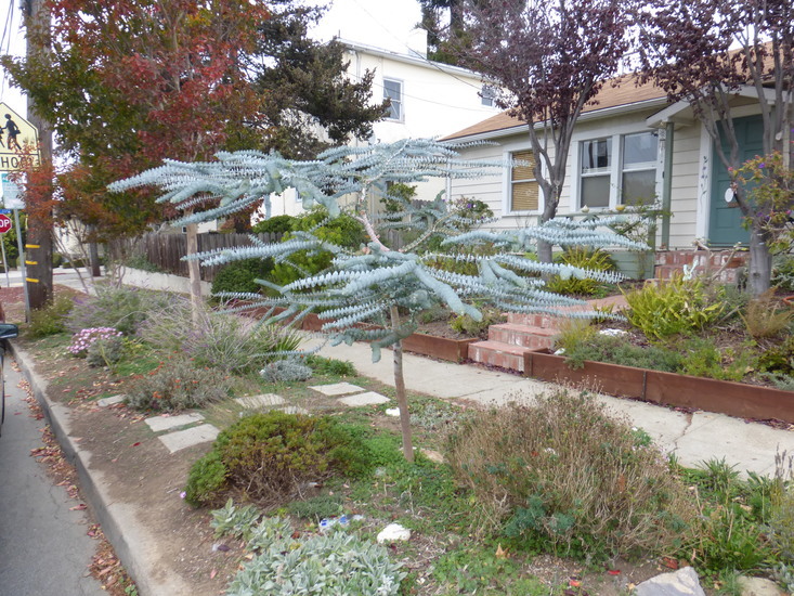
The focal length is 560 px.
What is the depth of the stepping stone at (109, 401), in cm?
573.0
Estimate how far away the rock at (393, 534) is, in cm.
272.9
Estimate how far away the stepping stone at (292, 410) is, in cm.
422.3
